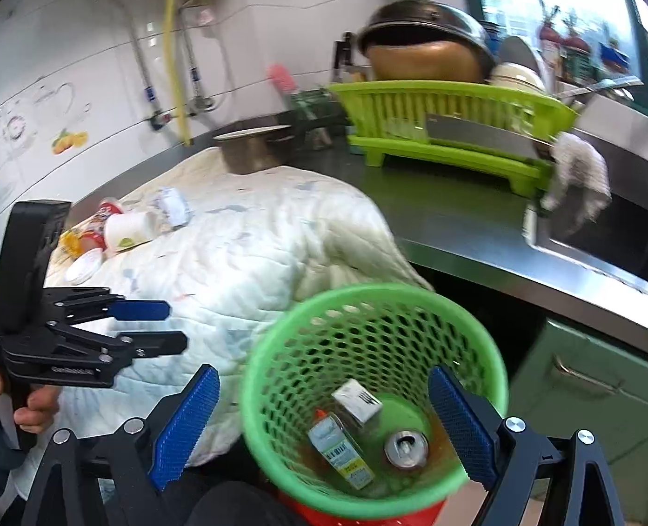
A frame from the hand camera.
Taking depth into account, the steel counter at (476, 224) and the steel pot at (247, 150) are 48.5 centimetres apart.
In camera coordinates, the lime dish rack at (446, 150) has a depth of 41.2 centimetres.
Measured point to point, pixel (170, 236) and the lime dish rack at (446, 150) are 47.3 centimetres apart.
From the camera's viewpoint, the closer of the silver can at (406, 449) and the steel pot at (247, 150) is the silver can.
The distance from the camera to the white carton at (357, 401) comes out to 27.8 centimetres.
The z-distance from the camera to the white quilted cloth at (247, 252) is 33.5 centimetres.
